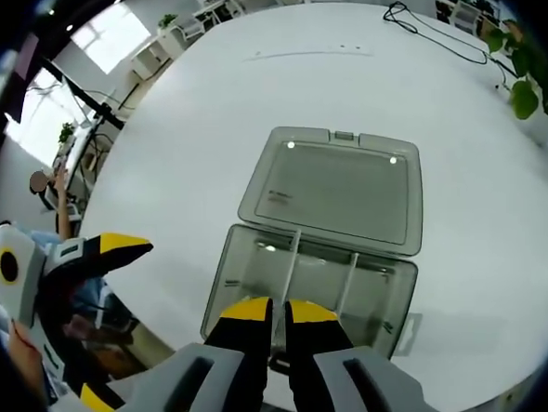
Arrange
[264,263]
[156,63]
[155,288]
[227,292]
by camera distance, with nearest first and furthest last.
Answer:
[227,292]
[264,263]
[155,288]
[156,63]

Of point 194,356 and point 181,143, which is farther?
point 181,143

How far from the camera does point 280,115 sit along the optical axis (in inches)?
10.24

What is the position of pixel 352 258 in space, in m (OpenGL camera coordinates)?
(0.072, -0.048, -0.167)

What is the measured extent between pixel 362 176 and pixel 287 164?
0.076 m

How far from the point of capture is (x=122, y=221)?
30.7 cm

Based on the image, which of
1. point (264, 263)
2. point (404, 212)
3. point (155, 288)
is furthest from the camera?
point (155, 288)

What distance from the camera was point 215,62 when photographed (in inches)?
16.48

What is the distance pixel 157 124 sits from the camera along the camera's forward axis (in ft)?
1.262

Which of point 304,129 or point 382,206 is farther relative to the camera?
point 304,129

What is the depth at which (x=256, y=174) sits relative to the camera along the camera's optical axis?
0.195 meters

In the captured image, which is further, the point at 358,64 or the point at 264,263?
the point at 358,64

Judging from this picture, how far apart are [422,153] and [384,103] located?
9.2cm

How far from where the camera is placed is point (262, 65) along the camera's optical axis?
33.3 centimetres

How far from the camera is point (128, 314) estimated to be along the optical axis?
0.680m

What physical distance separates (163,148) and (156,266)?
0.739ft

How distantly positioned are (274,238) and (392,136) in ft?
0.607

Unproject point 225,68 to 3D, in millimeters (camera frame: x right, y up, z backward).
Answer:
(-119, 332, -380)

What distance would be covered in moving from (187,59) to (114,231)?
0.649 metres

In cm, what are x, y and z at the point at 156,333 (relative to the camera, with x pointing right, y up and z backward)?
(-17.4, -18.4, -20.5)

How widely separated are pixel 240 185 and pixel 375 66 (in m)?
0.312

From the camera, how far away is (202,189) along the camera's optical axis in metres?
0.257

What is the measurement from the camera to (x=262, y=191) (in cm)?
19.1
